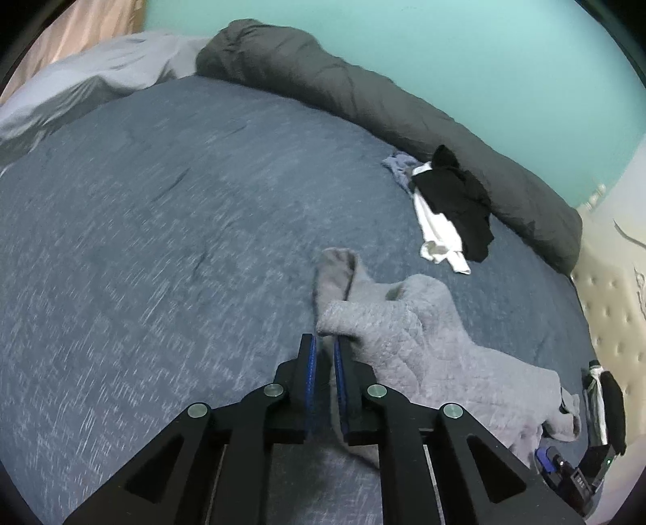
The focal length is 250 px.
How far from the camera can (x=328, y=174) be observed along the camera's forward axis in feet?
1.469

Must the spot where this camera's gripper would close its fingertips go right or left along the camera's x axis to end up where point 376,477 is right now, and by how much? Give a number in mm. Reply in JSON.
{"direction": "right", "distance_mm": 53}

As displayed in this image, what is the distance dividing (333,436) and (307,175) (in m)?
0.400

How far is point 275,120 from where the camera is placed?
0.520 metres

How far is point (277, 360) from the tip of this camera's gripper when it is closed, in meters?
0.108

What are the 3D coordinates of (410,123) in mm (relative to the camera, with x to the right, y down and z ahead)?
(263, -463, 630)

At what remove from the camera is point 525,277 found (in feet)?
1.985

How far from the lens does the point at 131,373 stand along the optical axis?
0.151 metres

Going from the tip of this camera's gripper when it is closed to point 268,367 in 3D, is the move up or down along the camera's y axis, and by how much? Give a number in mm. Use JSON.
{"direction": "down", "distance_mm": 50}

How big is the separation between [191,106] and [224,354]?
0.588 metres

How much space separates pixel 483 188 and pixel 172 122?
35.09 inches

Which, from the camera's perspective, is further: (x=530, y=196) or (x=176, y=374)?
(x=530, y=196)

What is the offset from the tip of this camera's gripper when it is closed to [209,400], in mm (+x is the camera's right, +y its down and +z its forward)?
(-95, 70, 43)

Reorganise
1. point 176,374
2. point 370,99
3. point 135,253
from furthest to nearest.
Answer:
point 370,99, point 135,253, point 176,374

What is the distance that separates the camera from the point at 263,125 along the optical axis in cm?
48.4

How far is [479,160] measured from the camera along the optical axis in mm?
677

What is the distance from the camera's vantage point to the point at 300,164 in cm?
43.2

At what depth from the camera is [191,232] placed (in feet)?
0.847

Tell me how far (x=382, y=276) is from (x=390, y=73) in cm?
94.2

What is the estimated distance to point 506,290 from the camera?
49.7 cm

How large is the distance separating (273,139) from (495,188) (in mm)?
757

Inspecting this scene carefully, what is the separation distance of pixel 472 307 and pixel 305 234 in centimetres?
32.0

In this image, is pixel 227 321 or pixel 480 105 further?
pixel 480 105

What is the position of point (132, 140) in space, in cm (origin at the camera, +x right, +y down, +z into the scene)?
(-35.2, -24.6, 30.5)

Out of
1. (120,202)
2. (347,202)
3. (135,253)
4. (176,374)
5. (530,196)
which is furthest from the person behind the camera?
(530,196)

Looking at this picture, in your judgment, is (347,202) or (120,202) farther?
(347,202)

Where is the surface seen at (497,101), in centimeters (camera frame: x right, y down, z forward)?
(74.8, -74.4, 67.9)
